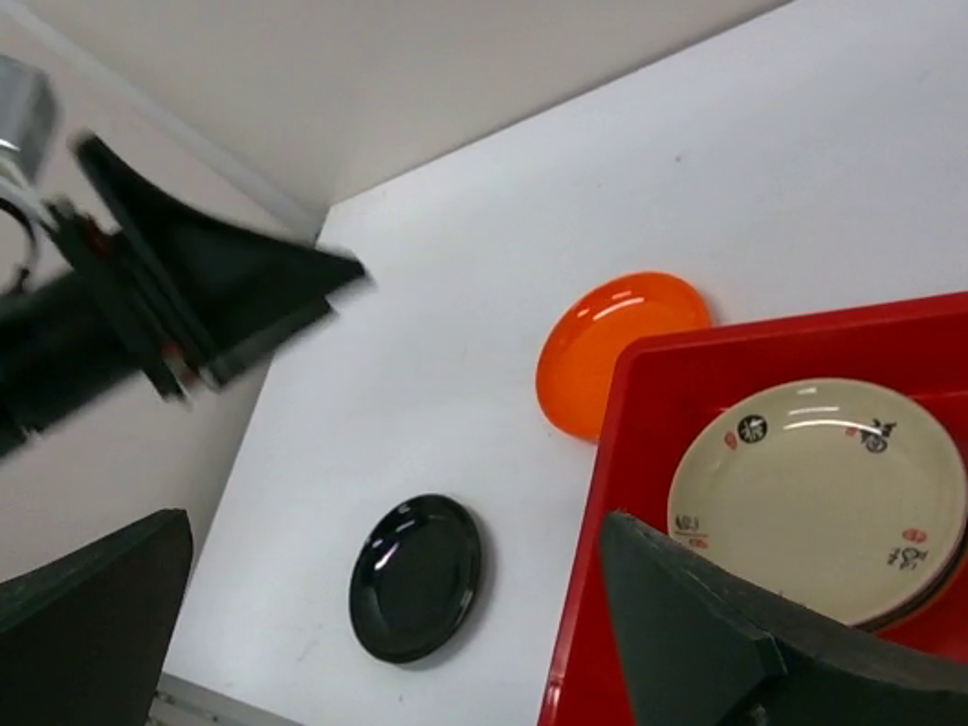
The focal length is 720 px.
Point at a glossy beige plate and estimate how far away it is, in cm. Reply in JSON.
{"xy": [825, 490], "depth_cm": 40.3}
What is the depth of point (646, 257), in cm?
61.5
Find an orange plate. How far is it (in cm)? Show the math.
Location: (646, 303)
Opposite edges: (546, 413), (677, 278)
Apparent size = √((677 - 546)² + (413 - 278)²) = 188 px
Physical size ≈ 14.9 cm
Distance = focal length · physical size / apparent size = 720 · 14.9 / 188 = 57.1 cm
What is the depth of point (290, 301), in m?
0.303
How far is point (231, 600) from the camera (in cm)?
82.0
